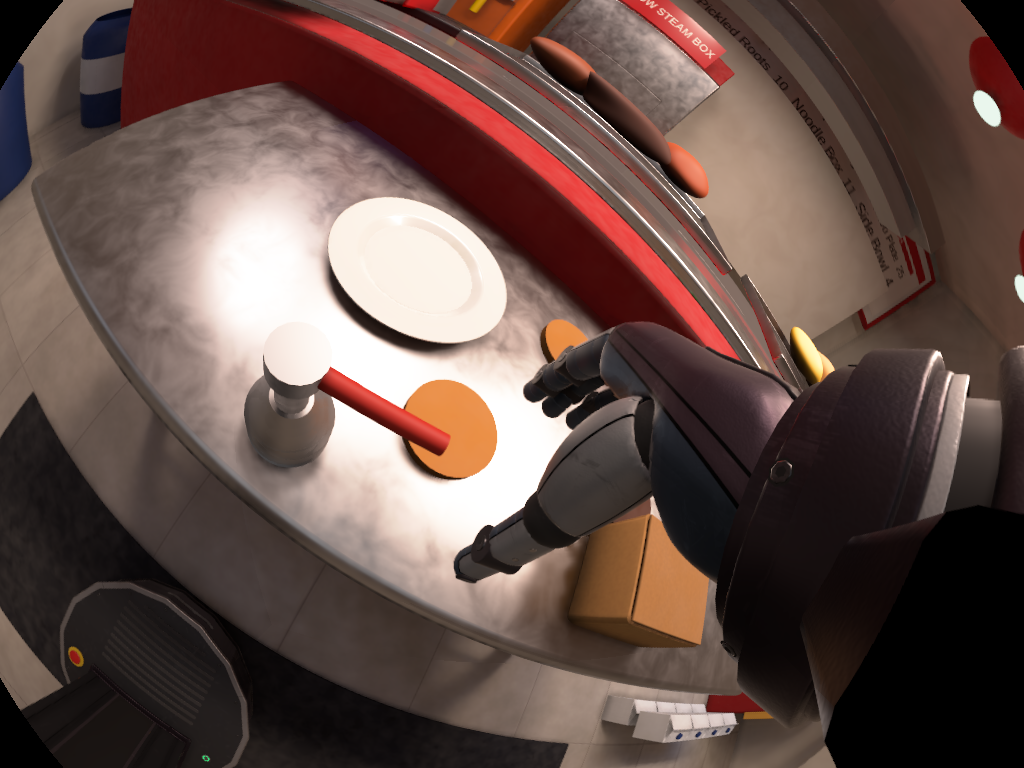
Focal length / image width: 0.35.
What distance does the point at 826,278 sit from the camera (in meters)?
2.321

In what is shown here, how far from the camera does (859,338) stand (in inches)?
108.50

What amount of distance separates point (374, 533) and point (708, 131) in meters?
3.224

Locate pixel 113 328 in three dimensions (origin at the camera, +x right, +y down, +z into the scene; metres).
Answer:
(-0.377, -0.052, 0.179)

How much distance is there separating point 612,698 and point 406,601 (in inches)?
62.70

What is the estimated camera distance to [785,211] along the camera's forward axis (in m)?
2.155

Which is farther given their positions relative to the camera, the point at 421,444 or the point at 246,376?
the point at 246,376

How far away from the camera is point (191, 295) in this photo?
247 millimetres

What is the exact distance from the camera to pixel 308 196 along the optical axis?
1.265 feet

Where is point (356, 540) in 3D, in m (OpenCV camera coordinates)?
(-0.133, 0.133, 0.264)

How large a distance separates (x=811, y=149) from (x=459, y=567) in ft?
11.533

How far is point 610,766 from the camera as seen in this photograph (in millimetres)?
930

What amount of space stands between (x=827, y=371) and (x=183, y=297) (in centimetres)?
171.6

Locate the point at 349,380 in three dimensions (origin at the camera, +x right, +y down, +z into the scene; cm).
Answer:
(-9.8, -0.2, 20.0)

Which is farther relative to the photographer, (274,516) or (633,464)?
(274,516)

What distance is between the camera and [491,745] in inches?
31.31

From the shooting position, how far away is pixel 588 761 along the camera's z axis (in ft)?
2.987

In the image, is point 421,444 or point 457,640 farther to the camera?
point 457,640

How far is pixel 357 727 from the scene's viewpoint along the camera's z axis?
2.083 ft

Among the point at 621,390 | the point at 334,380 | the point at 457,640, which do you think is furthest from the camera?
the point at 457,640

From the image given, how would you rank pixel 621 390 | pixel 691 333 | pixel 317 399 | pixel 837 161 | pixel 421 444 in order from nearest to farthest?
pixel 621 390 < pixel 421 444 < pixel 317 399 < pixel 691 333 < pixel 837 161

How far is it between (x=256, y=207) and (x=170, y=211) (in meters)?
0.120

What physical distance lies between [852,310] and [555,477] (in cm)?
416.2
